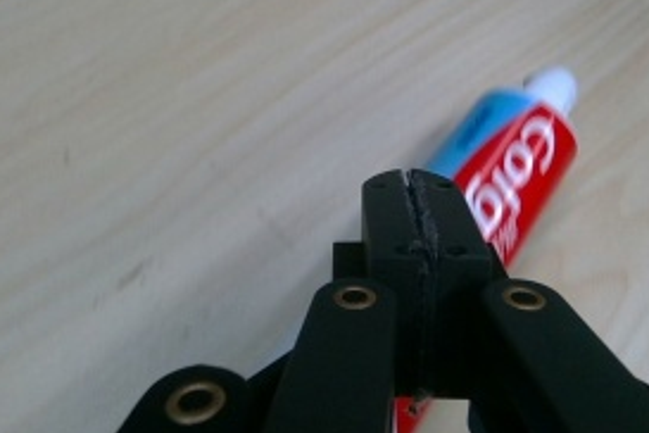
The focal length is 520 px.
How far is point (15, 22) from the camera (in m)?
0.21
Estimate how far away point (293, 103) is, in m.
0.20
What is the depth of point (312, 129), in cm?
19.3
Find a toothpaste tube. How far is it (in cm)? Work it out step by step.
Pixel: (507, 153)
Edge pixels: (469, 112), (557, 185)
Size in the image = √((557 − 469)² + (185 − 112)²) = 114 px
Physical size ≈ 3.7 cm
Distance = focal length × physical size / size in the image = 520 × 3.7 / 114 = 16.9 cm
